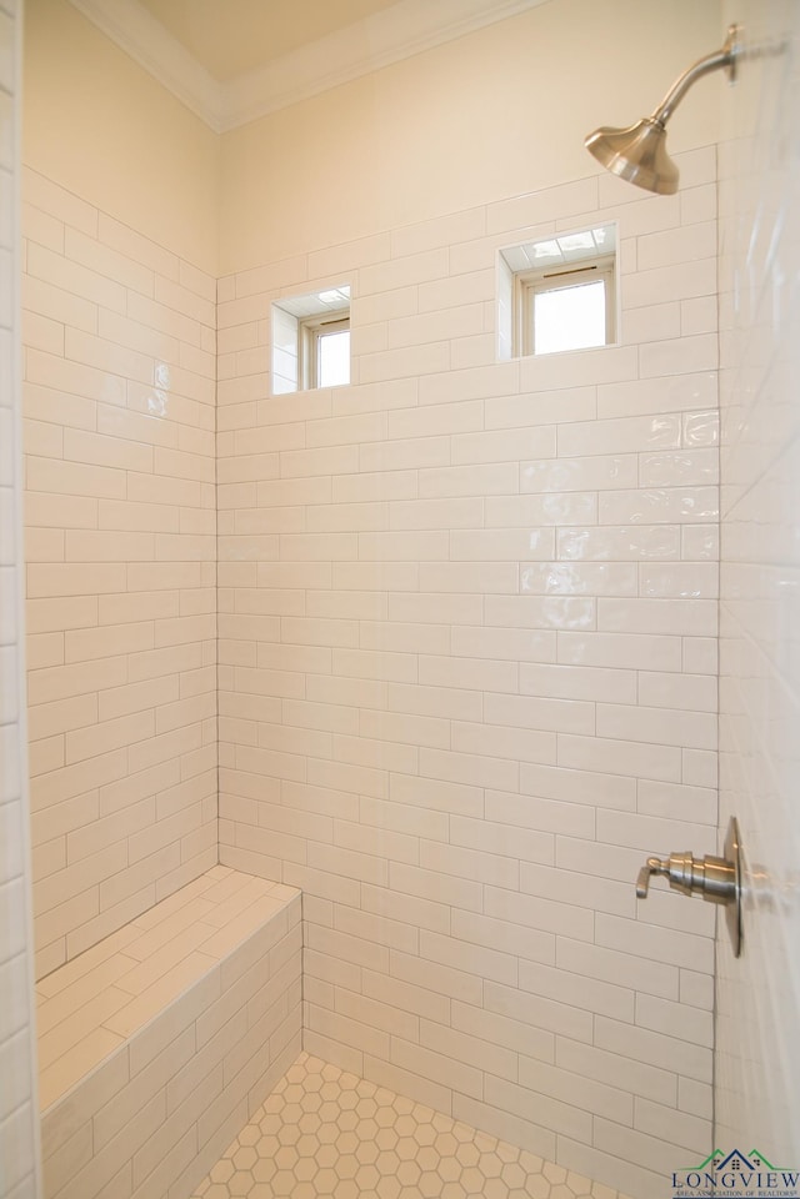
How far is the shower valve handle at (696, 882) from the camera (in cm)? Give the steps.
Endpoints: (734, 818), (734, 956)
Actual size ≈ 18.2 cm
Size in pixels = 956 − 818 = 138 px
Focal length ≈ 600 px
Depth = focal length × actual size / size in pixels = 600 × 18.2 / 138 = 79.1 cm
